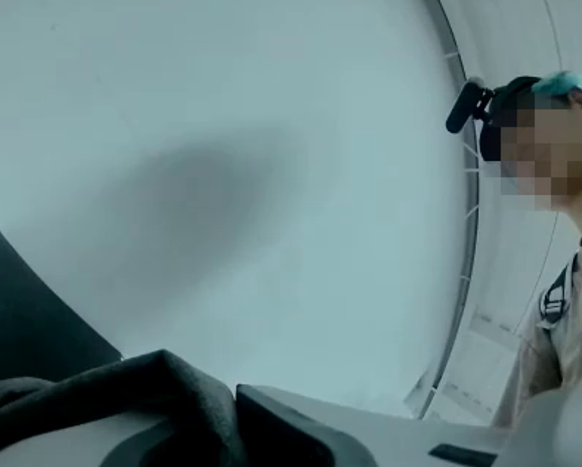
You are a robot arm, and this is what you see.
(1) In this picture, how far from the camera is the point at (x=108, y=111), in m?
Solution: 0.279m
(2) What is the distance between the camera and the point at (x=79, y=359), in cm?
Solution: 24.2cm
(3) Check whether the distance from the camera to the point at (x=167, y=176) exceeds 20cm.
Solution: Yes
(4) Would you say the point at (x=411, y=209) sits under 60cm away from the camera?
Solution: No
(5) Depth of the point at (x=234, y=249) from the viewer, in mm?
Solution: 478mm
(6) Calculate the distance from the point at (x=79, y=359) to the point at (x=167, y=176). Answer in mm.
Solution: 387mm
